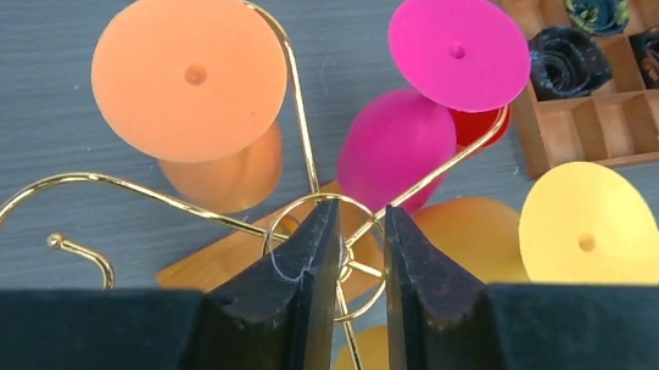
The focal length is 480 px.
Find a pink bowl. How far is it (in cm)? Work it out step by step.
Pixel: (400, 138)
Endpoints: (364, 107), (418, 181)
Apparent span = √((418 − 364)² + (181 − 107)²) = 92 px
True span ≈ 6.2 cm
Distance = focal length × true span / apparent span = 480 × 6.2 / 92 = 32.3 cm
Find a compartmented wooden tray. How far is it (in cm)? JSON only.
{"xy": [627, 123], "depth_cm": 65.1}
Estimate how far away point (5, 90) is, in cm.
49.6
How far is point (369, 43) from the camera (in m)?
0.609
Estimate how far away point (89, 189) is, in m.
0.488
